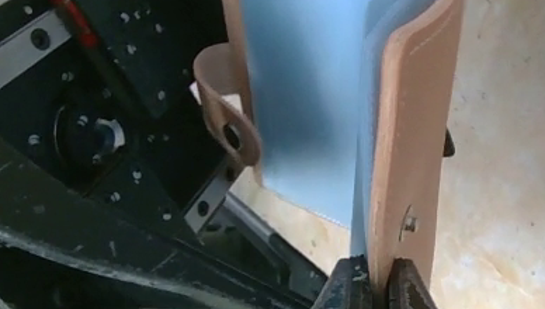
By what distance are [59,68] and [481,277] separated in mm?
178

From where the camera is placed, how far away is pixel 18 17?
7.54 inches

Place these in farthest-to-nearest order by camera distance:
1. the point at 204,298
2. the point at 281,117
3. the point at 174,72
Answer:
1. the point at 174,72
2. the point at 281,117
3. the point at 204,298

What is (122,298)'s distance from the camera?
176 mm

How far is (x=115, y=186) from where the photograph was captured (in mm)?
197

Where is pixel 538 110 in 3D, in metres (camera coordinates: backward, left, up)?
(-0.217, -0.100, 0.017)

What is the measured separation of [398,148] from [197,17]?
125mm

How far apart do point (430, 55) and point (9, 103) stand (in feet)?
0.411

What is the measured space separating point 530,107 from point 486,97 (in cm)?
2.6

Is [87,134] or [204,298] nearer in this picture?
[204,298]

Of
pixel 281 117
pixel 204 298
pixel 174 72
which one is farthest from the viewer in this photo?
pixel 174 72

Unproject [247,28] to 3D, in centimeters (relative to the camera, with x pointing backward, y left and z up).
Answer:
(-18.5, 0.6, 3.7)

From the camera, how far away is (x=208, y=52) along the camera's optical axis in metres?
0.199

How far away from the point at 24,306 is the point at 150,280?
38 millimetres

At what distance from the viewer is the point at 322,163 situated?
18.8 cm

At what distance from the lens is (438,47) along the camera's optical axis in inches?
4.56

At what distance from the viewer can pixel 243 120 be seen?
0.194 metres

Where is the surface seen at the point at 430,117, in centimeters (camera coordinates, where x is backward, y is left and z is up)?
(-12.4, -3.3, 0.8)

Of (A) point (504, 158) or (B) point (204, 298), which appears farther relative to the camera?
(A) point (504, 158)

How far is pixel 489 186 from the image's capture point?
0.244 m

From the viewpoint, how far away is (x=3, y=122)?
185 mm
